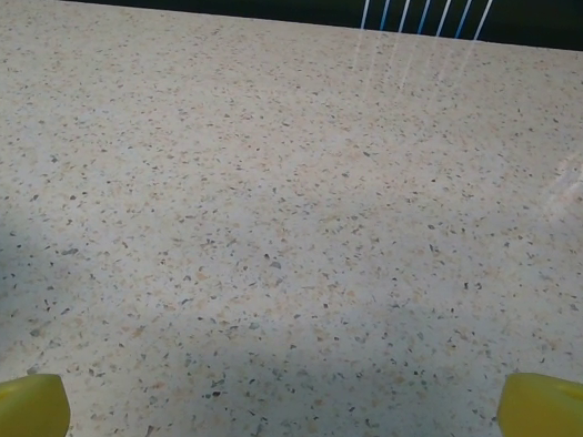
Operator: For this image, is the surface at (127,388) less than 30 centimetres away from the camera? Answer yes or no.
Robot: yes
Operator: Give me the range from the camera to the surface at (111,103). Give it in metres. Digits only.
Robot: 0.297
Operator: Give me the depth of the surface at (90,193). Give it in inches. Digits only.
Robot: 9.3
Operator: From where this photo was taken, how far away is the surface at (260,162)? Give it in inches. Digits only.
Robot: 10.6
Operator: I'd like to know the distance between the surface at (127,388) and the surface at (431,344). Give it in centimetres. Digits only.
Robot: 13.1
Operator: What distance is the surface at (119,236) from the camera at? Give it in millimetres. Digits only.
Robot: 219
